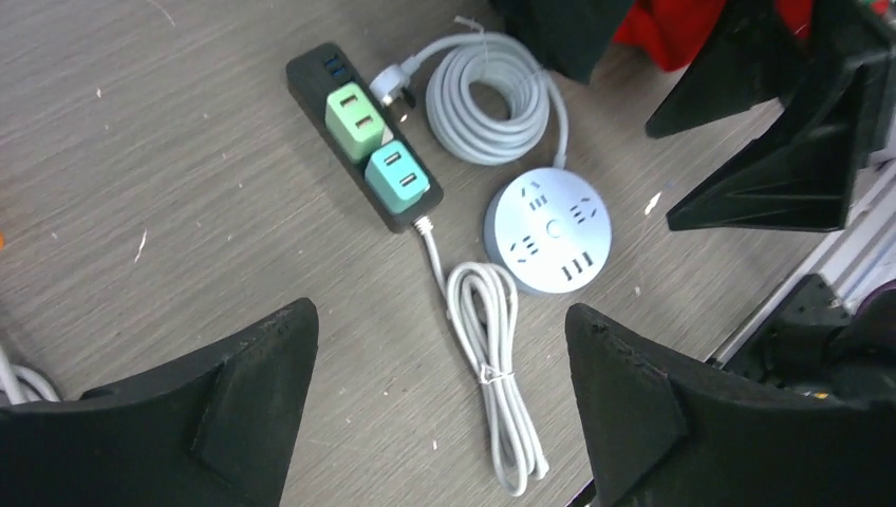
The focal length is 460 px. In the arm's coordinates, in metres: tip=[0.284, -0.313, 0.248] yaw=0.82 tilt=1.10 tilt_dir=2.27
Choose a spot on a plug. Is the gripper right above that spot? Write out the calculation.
Plug: at (396, 179)
Going straight down, the gripper lands at: (373, 337)
Gap right in the image ≈ 0.004 m
Gap up in the image ≈ 0.104 m
Image right, in the arm's axes = (cos(yaw), sin(yaw)) = (cos(0.82), sin(0.82)) = (0.682, 0.731)
Image up, in the arm's axes = (-sin(yaw), cos(yaw)) = (-0.731, 0.682)
Move = gap right * image right + gap up * image up = 0.004 * (0.682, 0.731) + 0.104 * (-0.731, 0.682) = (-0.073, 0.074) m
Goal = tip + move = (0.284, -0.313) + (-0.073, 0.074) = (0.211, -0.239) m
Distance to move = sqrt((-0.073)^2 + 0.074^2) = 0.104 m
Lined up (within 0.02 m)? 0.104 >= 0.02, so no
